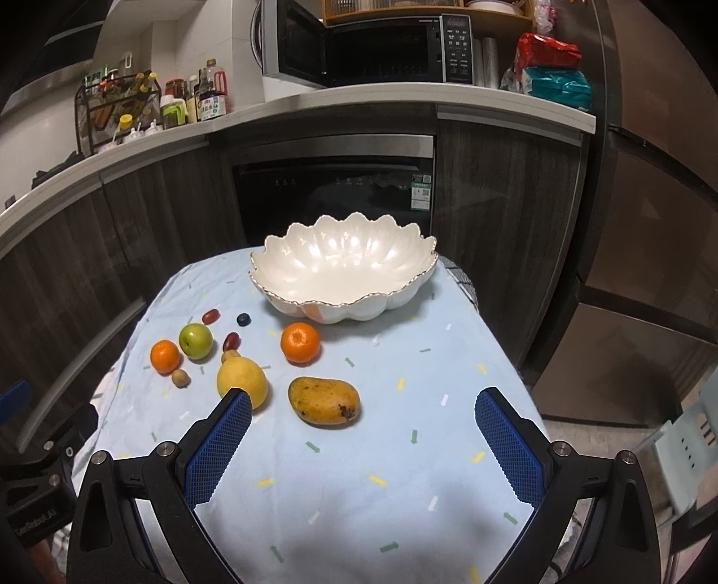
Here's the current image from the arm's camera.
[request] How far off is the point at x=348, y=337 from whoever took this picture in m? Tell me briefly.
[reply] About 0.350 metres from the camera.
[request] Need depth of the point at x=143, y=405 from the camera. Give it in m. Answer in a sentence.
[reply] The camera is 0.253 metres from the point at x=143, y=405.
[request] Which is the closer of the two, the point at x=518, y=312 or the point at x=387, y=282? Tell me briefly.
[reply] Should be the point at x=387, y=282.
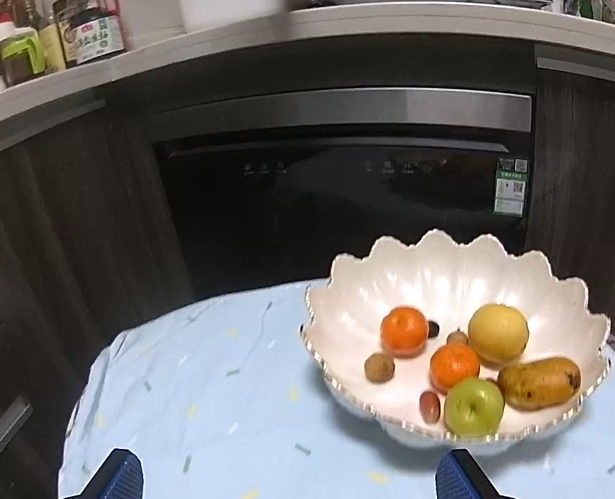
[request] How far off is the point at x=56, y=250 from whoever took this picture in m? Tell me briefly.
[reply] About 0.550 metres from the camera.
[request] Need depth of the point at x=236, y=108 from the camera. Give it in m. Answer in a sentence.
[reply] The camera is 0.614 metres from the point at x=236, y=108.
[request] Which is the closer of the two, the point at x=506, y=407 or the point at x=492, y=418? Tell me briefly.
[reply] Should be the point at x=492, y=418.
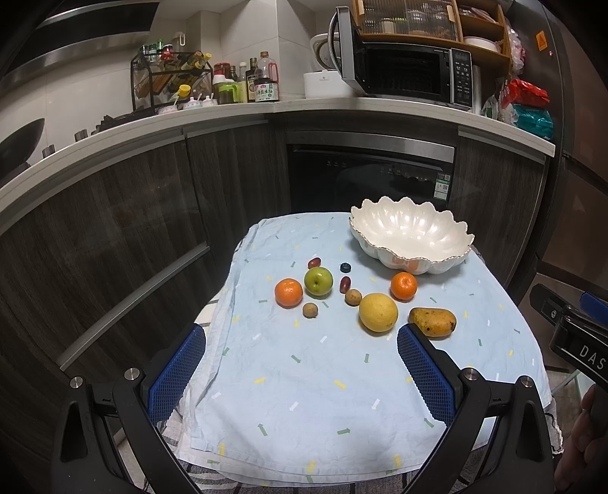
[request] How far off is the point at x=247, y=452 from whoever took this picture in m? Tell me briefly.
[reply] About 0.183 metres from the camera.
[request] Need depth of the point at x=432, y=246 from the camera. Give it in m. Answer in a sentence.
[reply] The camera is 0.490 metres from the point at x=432, y=246.
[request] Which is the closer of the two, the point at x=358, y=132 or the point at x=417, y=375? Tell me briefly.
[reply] Should be the point at x=417, y=375.
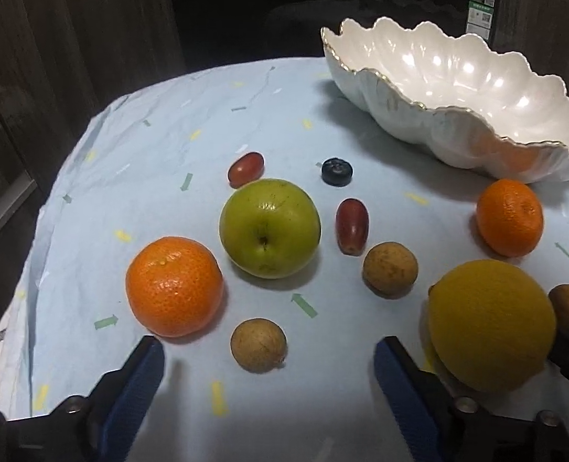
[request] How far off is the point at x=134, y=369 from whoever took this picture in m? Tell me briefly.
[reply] About 0.083 metres from the camera.
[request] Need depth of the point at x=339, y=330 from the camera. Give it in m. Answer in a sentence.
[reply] The camera is 0.142 metres from the point at x=339, y=330.
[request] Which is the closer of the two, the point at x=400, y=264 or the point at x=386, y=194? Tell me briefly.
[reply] Should be the point at x=400, y=264.
